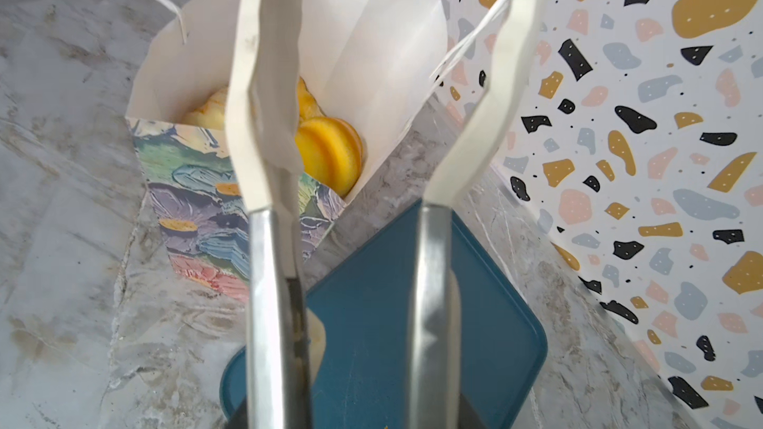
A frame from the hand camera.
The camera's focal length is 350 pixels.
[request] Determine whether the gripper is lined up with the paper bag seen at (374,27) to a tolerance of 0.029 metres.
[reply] no
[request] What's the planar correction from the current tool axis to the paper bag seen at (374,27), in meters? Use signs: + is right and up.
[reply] (0.014, 0.065)
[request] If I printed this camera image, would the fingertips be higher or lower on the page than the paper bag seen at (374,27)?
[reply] lower
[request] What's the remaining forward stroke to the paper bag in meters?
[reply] 0.266
